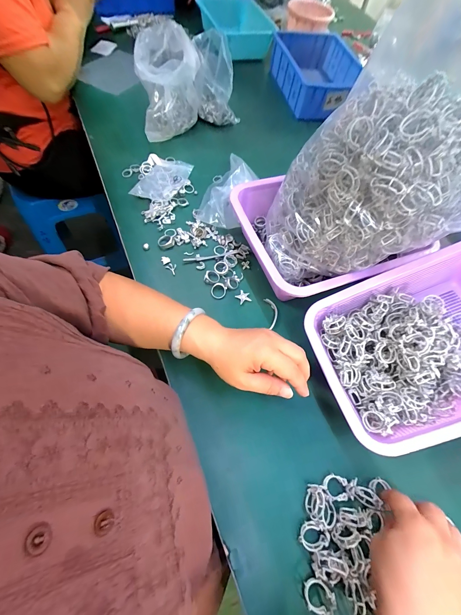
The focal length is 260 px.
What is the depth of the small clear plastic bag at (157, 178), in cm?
50.0
